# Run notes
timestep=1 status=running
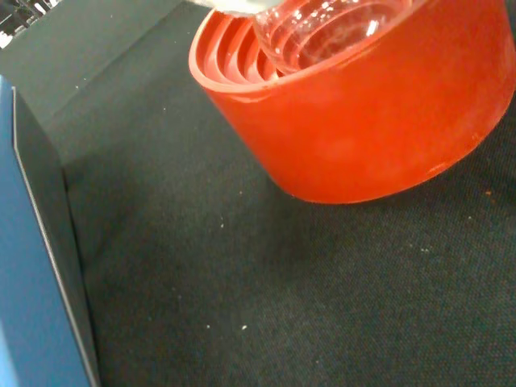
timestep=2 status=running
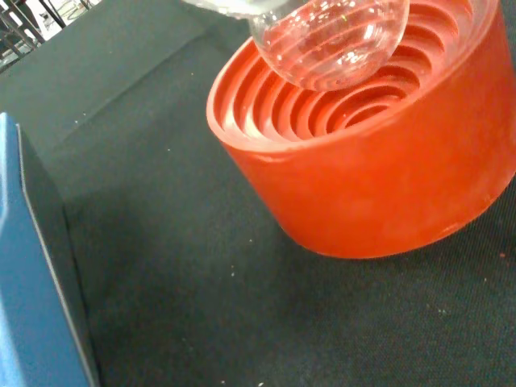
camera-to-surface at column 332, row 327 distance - 14.5 centimetres
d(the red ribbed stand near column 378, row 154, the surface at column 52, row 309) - 10.4 centimetres
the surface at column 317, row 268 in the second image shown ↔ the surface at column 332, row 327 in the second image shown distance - 2.3 centimetres
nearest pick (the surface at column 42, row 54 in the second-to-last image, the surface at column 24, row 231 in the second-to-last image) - the surface at column 24, row 231 in the second-to-last image
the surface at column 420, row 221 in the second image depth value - 14.2 centimetres
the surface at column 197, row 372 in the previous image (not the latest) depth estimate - 14.2 centimetres
